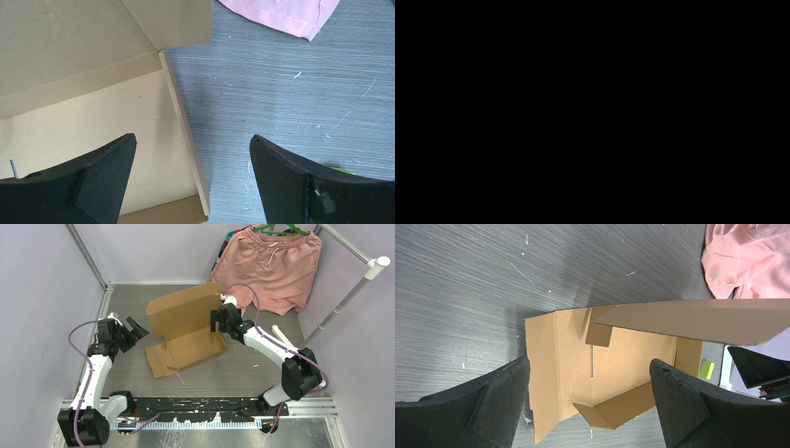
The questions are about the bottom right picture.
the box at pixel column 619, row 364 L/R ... Right.
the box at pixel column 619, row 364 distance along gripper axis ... 12.4 cm.
